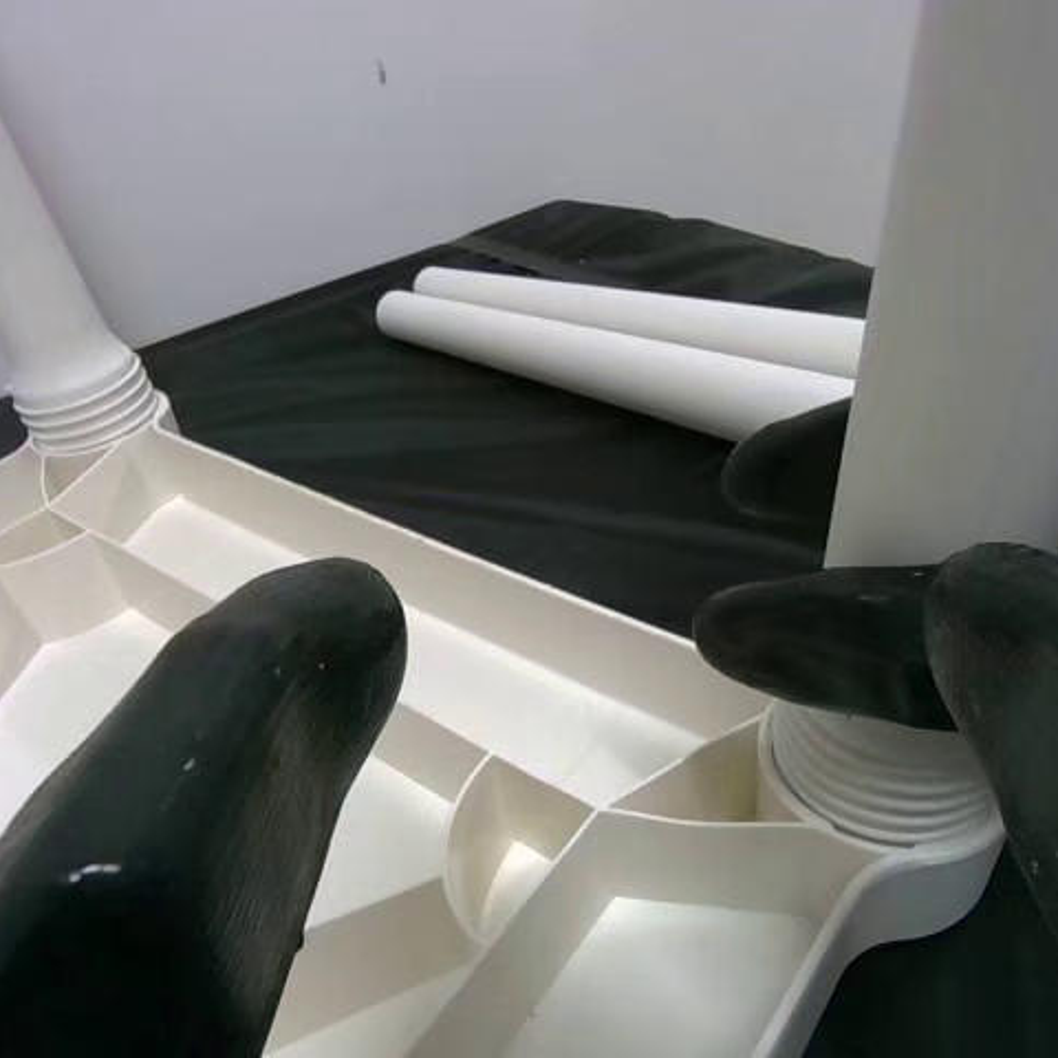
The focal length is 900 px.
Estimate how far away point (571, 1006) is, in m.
0.18
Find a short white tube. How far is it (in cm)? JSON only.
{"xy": [704, 391], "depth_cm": 33.2}
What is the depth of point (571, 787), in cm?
22.3
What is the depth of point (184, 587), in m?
0.28
